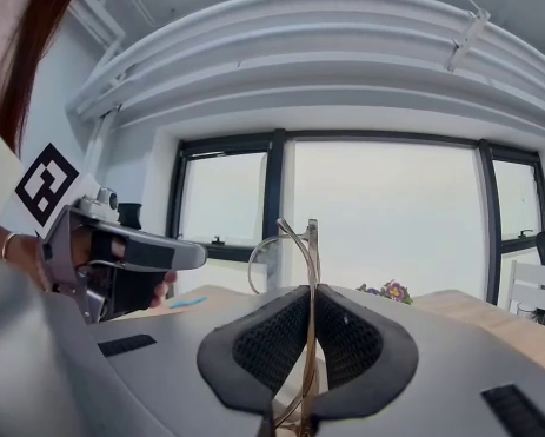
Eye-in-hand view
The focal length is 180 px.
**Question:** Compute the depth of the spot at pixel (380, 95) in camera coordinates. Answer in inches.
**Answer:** 30.6 inches

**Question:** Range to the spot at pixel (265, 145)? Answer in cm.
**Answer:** 125.4 centimetres

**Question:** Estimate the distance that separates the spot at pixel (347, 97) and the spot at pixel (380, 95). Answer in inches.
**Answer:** 8.2 inches

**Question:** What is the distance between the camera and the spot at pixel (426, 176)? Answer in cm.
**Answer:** 95.6 centimetres

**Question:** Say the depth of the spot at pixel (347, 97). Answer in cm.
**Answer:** 83.7 centimetres

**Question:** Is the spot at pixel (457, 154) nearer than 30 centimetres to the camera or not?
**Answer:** no

